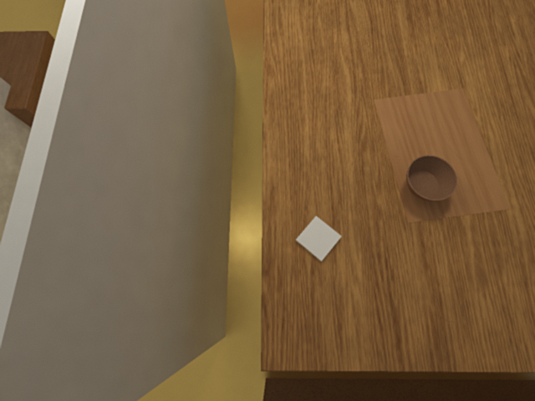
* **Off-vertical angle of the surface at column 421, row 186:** 90°
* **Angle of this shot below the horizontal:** 72°
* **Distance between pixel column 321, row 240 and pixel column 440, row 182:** 28.4 centimeters
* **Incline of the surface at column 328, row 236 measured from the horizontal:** 0°
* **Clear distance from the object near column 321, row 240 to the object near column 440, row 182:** 16.8 centimeters
